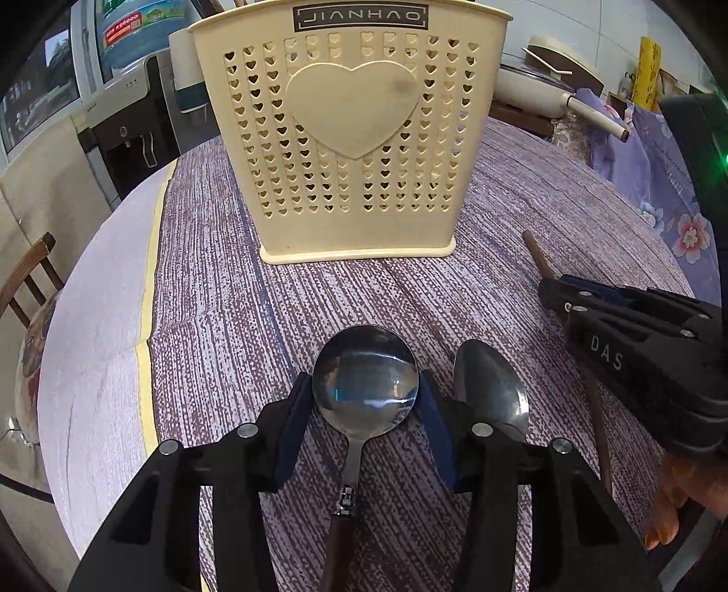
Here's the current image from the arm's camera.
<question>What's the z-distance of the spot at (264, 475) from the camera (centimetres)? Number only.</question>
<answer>6</answer>
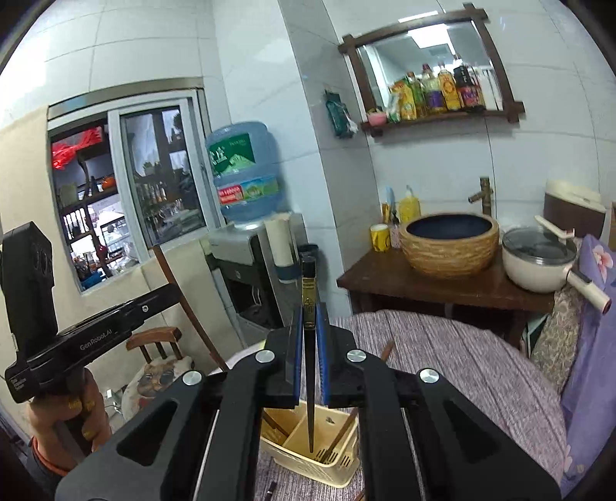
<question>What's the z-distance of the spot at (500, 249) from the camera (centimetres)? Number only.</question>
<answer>72</answer>
